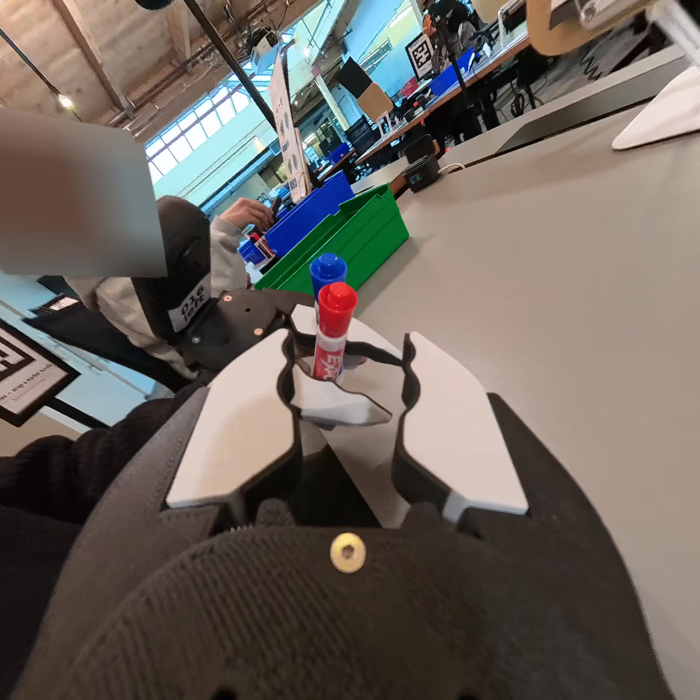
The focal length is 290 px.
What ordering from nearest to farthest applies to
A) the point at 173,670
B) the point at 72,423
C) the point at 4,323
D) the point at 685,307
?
the point at 173,670 < the point at 685,307 < the point at 4,323 < the point at 72,423

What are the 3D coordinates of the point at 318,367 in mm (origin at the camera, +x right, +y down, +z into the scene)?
(-19, 11, 181)

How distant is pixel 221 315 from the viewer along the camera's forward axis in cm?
21.5

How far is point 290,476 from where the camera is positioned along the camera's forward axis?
7.3 centimetres

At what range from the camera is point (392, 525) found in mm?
205

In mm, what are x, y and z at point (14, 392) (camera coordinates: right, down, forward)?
(-741, 94, 647)

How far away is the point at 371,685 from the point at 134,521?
50 millimetres

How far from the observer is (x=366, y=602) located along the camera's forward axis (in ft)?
0.147

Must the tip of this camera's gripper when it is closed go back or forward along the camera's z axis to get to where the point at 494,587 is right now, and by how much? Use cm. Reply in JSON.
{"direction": "back", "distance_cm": 9.9}

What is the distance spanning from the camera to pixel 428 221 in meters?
0.561

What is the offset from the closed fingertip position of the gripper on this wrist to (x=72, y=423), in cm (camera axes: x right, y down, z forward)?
(-269.2, 71.6, 270.2)

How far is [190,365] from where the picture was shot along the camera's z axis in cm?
20.0

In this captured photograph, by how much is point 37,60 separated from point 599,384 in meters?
5.446

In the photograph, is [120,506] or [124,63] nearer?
[120,506]

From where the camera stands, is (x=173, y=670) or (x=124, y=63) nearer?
(x=173, y=670)

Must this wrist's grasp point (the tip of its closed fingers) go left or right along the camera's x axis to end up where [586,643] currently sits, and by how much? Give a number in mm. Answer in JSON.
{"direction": "right", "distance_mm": 34}

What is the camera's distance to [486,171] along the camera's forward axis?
21.74 inches

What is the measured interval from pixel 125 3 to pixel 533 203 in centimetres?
536.5

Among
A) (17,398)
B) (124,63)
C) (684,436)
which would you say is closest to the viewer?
(684,436)

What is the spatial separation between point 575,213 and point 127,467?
1.379 ft

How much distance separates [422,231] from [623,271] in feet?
1.183

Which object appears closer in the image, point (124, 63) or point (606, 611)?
point (606, 611)

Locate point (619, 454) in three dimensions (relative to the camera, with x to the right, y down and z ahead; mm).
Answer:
(144, 56, 157)

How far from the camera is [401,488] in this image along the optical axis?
0.078 metres

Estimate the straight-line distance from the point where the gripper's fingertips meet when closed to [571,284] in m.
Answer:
0.226

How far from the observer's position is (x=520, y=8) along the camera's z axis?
4.836ft

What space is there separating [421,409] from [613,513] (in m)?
0.137
